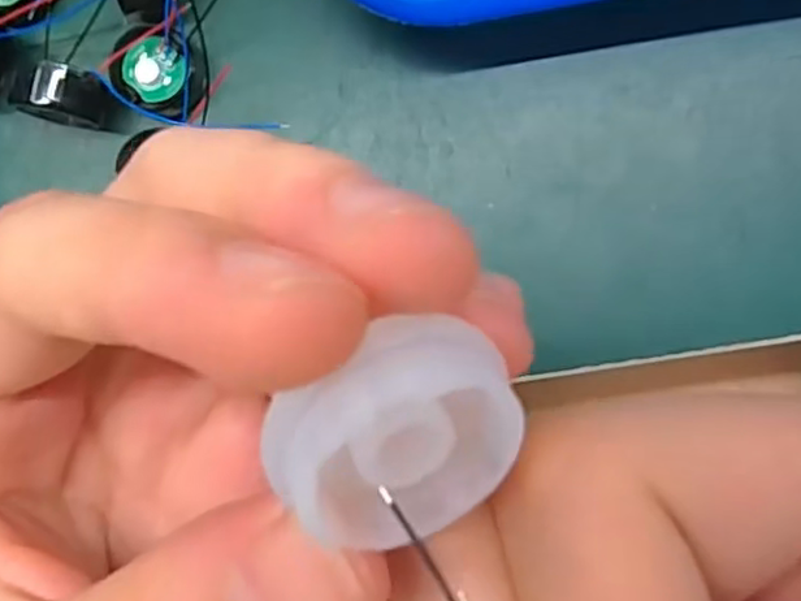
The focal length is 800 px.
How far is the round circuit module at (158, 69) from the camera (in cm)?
19.2
